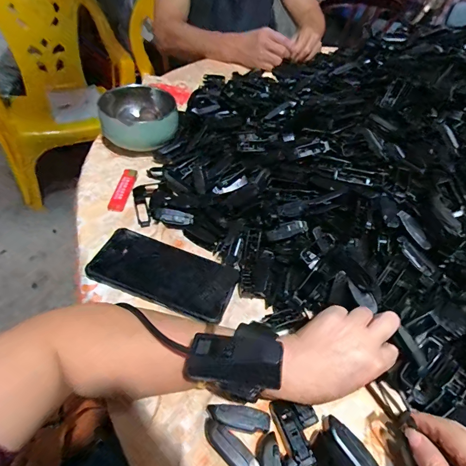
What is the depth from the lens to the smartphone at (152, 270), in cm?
39.5
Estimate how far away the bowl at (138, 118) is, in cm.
54.7
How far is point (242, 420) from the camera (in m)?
0.294
